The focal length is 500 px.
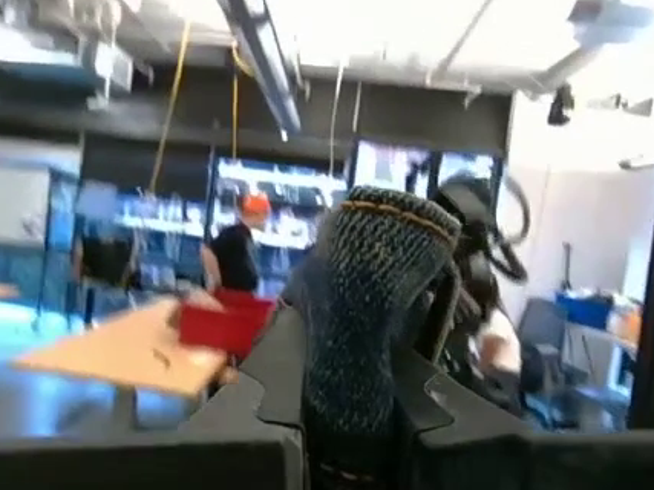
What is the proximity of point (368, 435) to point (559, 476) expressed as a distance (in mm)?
32

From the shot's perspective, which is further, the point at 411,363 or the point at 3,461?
the point at 411,363

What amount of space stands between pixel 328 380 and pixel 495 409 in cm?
2.2

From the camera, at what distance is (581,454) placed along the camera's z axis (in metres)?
0.04

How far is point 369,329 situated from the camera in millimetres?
69

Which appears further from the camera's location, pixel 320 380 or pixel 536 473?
pixel 320 380

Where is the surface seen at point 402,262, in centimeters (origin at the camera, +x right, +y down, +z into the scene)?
(1.0, 0.2, 7.1)

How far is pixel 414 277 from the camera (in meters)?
0.07

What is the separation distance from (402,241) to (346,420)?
0.03m

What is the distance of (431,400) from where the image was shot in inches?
2.64

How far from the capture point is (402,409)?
65 mm

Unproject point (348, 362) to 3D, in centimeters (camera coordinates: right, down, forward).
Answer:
(0.3, 1.6, 6.8)

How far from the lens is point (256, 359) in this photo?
0.08m

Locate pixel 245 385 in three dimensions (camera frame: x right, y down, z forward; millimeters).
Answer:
(-12, 20, 70)

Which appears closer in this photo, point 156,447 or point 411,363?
point 156,447

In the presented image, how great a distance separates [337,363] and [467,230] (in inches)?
16.89

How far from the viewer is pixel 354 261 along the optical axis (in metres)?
0.07

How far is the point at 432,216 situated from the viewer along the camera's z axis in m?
0.07

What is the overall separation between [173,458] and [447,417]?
0.04 metres

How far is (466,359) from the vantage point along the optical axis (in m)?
0.43

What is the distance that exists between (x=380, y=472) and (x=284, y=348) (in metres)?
0.03
